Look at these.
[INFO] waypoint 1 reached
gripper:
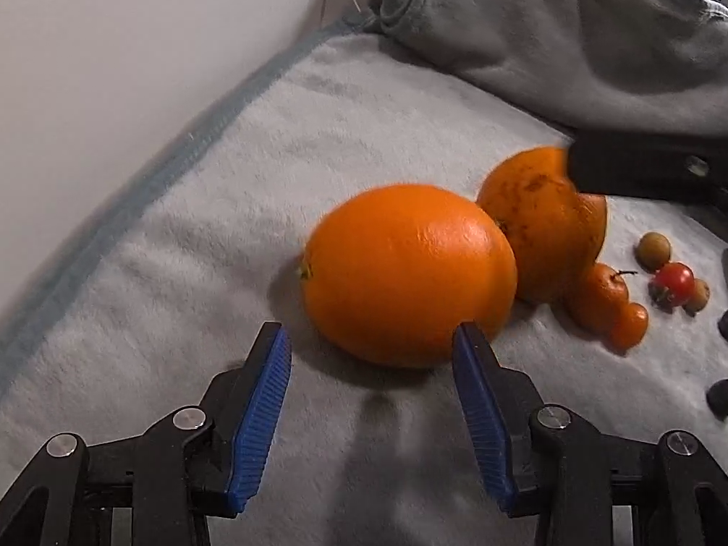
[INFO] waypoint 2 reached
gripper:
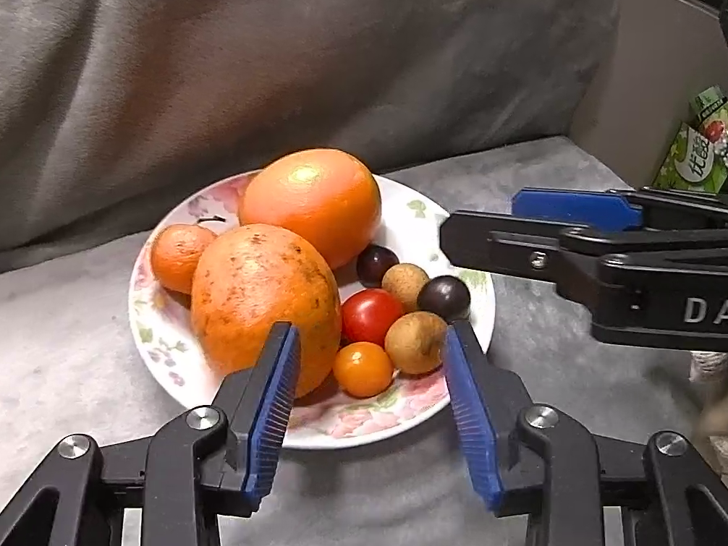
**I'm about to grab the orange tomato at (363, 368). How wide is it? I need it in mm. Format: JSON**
{"value_mm": 24}

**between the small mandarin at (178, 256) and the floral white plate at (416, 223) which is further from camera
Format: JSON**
{"value": "floral white plate"}

